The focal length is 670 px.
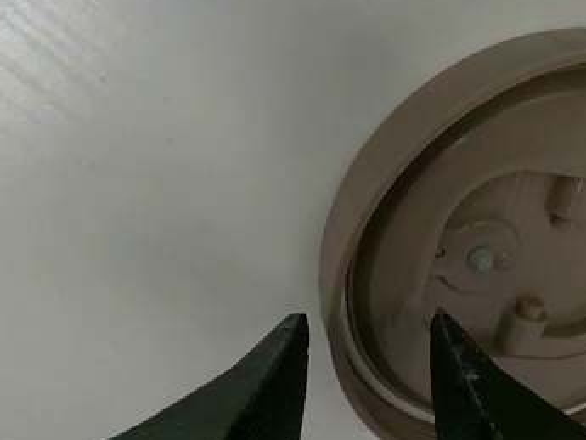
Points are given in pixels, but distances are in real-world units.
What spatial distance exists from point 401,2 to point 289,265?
63 mm

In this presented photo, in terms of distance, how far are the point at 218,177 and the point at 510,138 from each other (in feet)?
0.203

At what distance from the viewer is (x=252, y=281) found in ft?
0.510

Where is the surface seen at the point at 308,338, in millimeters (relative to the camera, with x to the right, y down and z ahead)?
(4, 28, 157)

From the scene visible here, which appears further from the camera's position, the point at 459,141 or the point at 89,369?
the point at 89,369

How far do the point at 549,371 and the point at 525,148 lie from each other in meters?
0.067

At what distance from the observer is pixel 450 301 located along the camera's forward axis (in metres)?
0.159

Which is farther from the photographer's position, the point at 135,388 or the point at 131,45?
the point at 135,388

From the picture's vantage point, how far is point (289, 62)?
13.3cm

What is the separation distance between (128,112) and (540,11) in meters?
0.086

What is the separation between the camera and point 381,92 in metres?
0.138

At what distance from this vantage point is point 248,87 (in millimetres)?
135

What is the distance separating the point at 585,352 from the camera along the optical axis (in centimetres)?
16.9

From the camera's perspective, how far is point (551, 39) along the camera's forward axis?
0.432 ft

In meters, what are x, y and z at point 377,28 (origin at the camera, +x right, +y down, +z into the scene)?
(0.017, -0.038, 0.132)

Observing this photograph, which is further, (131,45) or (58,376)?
(58,376)

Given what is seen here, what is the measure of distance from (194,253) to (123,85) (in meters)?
0.039

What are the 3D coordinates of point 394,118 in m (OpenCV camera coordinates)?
(0.022, -0.021, 0.139)

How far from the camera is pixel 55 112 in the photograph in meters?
0.133

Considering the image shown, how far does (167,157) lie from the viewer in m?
0.140

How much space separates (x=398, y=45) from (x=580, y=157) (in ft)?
0.157
